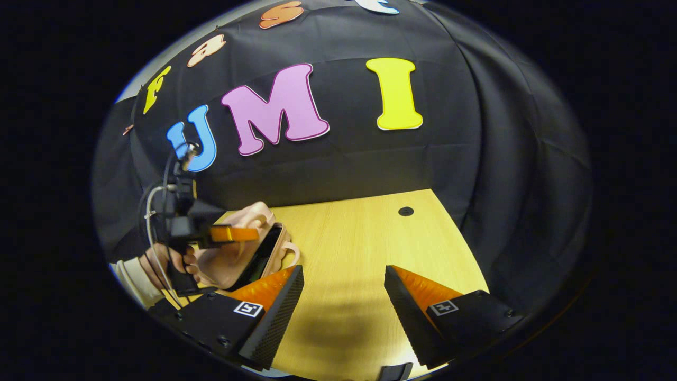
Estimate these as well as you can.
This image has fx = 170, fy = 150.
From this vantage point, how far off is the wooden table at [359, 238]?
Estimated at 49.6 centimetres.
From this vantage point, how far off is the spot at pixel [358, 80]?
Estimated at 41.5 centimetres.
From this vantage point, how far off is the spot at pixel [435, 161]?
Estimated at 56.7 centimetres.
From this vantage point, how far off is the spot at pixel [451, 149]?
Estimated at 53.0 centimetres.
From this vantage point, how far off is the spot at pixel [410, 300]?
Estimated at 7.9 centimetres.
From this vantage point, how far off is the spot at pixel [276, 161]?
Estimated at 58.9 centimetres.
